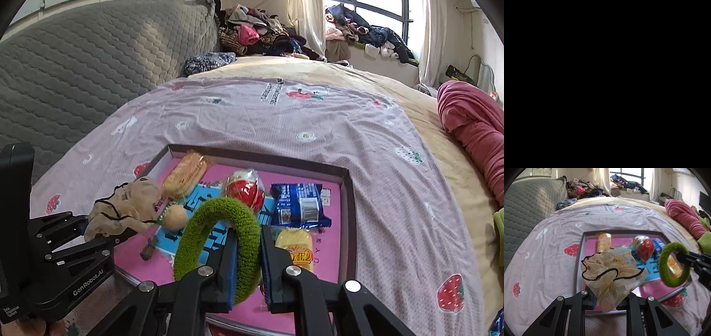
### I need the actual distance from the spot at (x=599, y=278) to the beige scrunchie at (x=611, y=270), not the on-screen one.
about 1.5 cm

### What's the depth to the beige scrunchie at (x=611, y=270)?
about 8.5 cm

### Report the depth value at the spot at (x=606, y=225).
about 30.6 cm

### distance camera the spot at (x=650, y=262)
about 19.8 cm

